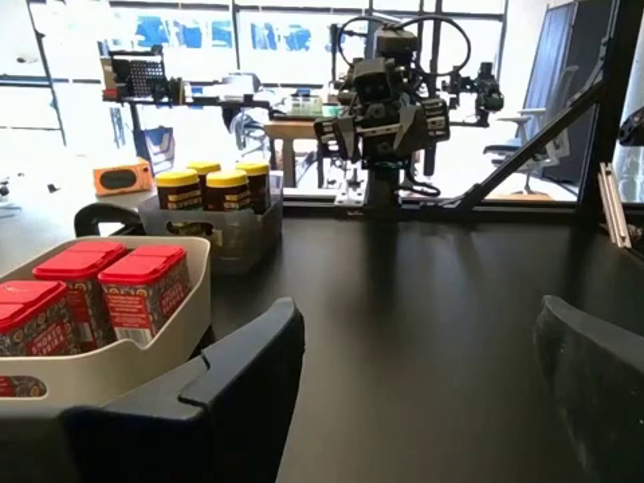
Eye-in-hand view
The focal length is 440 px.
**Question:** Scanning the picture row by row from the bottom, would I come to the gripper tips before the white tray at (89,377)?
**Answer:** No.

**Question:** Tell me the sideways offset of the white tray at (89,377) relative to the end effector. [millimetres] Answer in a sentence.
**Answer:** Lining my fingers up with the white tray at (89,377) takes a sideways move of 187 mm left.

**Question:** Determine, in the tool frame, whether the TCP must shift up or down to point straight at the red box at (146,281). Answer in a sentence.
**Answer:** To aim directly at the red box at (146,281), the end effector must shift, in its own frame, down.

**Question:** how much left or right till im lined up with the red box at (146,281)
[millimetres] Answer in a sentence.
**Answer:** Measured left/right from the fingertips, the red box at (146,281) sits 193 mm left.

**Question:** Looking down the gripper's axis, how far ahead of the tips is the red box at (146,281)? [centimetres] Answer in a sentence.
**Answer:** For the fingertips to be even with the red box at (146,281), the arm must advance 21.4 cm.

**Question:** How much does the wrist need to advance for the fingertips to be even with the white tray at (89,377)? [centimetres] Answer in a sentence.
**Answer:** Moving straight along its axis, the tool tip reaches the level of the white tray at (89,377) after 12.3 cm.

